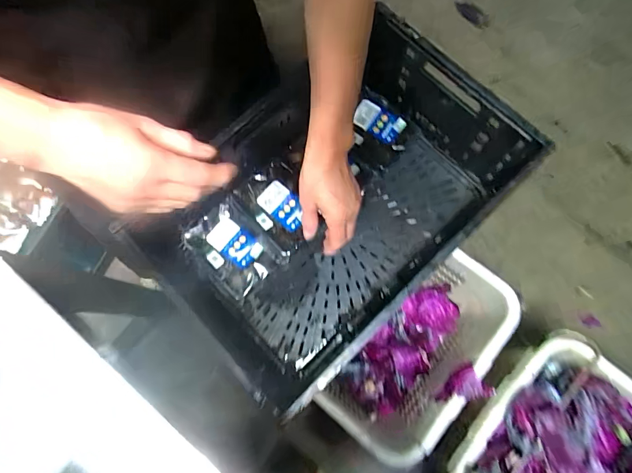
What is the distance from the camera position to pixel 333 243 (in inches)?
19.13

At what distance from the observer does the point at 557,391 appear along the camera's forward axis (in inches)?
29.15

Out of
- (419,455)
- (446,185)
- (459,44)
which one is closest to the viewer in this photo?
(419,455)

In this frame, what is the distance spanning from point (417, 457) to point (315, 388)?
0.340 m

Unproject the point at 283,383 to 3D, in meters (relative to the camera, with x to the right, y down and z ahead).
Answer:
(-0.062, 0.286, 0.750)

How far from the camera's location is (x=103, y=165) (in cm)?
30.1

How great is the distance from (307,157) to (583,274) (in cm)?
94.4

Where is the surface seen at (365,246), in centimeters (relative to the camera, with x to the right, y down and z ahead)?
(10.3, 2.0, 79.7)

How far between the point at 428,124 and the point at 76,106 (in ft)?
2.139

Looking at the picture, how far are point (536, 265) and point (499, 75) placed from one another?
1.872ft

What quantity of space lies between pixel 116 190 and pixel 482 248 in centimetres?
103.8

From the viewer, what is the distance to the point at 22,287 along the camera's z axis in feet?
1.086

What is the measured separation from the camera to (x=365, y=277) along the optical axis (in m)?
0.783

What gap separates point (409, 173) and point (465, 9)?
0.788 meters

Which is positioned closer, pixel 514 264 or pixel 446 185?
pixel 446 185

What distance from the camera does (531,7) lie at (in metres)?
1.140

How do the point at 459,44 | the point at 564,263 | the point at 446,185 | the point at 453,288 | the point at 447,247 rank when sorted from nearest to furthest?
1. the point at 447,247
2. the point at 446,185
3. the point at 453,288
4. the point at 564,263
5. the point at 459,44

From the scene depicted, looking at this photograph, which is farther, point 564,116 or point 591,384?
point 564,116

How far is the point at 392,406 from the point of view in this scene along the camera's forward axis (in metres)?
0.888

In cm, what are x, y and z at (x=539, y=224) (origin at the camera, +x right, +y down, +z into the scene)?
(63.2, -3.4, 110.0)

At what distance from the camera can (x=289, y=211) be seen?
777mm

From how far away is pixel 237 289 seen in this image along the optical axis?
743 millimetres

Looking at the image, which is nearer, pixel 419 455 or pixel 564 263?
pixel 419 455
